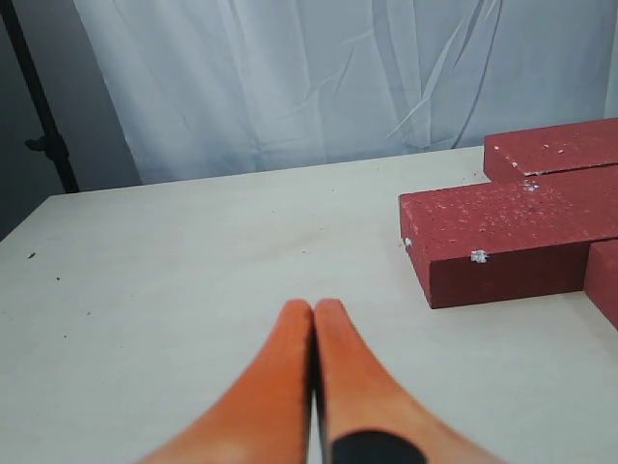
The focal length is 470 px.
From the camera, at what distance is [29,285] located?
0.512m

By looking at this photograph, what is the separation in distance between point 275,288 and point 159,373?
0.125 metres

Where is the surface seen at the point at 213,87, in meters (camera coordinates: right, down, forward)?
(-0.132, -0.173, 0.670)

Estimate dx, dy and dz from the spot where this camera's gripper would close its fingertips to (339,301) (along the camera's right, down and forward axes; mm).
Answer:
(27, 48, 302)

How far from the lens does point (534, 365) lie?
33.4 cm

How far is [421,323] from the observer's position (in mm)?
384

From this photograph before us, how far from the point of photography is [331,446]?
62 millimetres

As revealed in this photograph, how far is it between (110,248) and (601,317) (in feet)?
1.622

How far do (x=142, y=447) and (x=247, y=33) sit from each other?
50.3cm

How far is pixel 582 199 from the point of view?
425 mm

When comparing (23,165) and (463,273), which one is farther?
(23,165)

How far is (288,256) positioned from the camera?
19.42 inches

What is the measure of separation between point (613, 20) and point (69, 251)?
749 mm

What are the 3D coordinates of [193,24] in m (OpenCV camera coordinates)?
(-0.150, -0.244, 0.630)

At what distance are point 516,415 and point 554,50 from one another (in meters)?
0.528

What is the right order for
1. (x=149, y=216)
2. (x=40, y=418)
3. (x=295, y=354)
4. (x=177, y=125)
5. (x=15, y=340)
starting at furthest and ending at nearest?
(x=177, y=125), (x=149, y=216), (x=15, y=340), (x=40, y=418), (x=295, y=354)

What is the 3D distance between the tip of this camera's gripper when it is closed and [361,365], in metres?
0.037

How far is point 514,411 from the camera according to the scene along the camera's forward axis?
305 millimetres

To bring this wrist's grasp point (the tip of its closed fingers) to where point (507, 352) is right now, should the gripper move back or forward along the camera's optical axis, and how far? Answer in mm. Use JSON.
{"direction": "forward", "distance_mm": 228}

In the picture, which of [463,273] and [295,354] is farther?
[463,273]

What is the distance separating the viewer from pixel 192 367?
0.375m

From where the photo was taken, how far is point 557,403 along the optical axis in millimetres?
306

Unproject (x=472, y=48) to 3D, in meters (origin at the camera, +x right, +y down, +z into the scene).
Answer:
(0.222, -0.217, 0.645)

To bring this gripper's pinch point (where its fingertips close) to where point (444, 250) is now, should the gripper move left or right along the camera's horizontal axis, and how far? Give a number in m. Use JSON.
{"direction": "right", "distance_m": 0.109}

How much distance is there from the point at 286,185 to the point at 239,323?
0.274 metres

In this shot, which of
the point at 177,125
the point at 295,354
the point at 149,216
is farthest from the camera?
the point at 177,125
